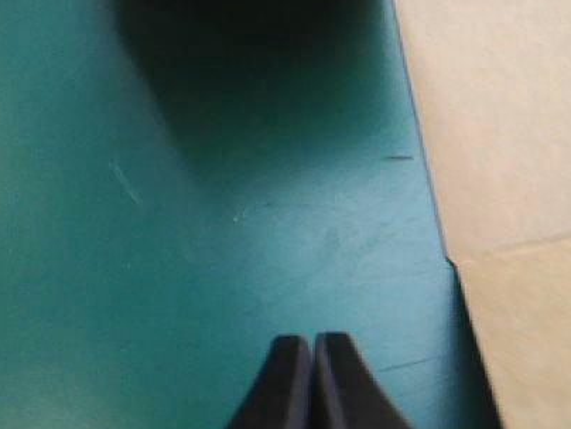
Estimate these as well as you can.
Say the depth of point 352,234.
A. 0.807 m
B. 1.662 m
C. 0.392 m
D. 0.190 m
D
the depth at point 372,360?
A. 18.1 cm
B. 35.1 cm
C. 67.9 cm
A
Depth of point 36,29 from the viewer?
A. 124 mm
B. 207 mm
B
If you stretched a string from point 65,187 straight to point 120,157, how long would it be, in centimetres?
1.7 cm
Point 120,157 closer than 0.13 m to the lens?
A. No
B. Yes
A
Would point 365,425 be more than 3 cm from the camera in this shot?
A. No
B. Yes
B
